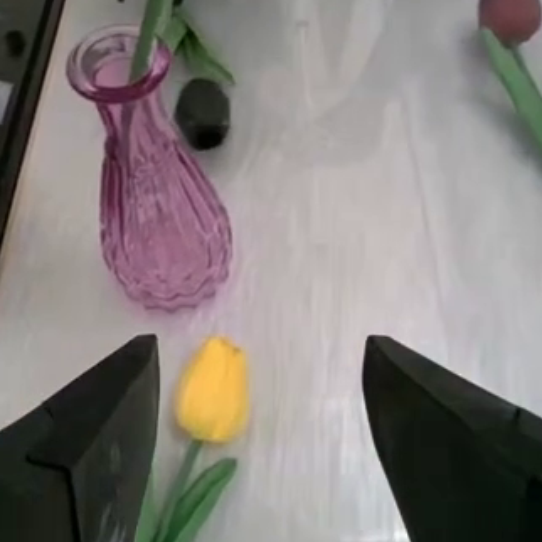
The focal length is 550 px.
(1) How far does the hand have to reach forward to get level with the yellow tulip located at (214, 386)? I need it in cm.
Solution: 12.1 centimeters or so.
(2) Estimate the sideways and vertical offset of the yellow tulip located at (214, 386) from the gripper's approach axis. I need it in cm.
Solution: Shift 1.0 centimeters to the left and 8.3 centimeters down.
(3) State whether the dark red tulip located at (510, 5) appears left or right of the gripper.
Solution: Right, judging by the image.
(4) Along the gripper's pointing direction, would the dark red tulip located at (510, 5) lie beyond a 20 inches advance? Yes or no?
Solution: no
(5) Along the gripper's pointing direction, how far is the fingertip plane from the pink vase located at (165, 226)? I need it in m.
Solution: Approx. 0.145 meters.
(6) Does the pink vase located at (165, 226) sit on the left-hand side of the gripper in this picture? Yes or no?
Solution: yes
